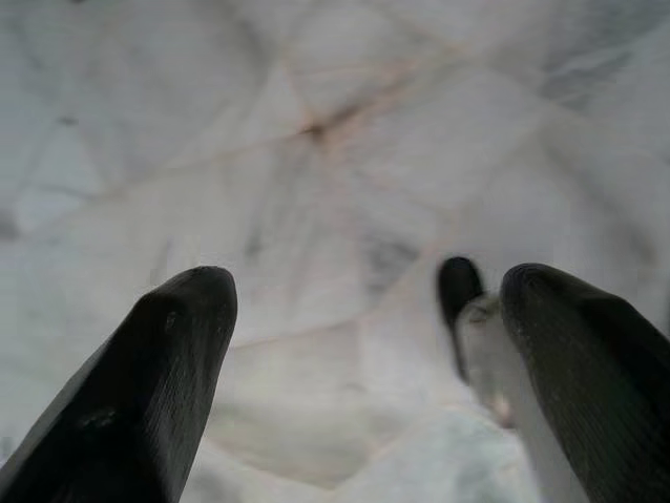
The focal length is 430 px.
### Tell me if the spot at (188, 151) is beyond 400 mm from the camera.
Yep

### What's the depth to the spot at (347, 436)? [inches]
It's 26.2 in away.

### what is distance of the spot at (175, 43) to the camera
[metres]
The spot at (175, 43) sits about 0.805 m away.

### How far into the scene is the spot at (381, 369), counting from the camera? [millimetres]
Somewhere near 660 mm.

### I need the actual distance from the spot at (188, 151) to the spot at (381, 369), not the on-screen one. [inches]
About 20.2 in, straight-line.

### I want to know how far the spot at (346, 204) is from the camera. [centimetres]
Close to 67.8 cm.

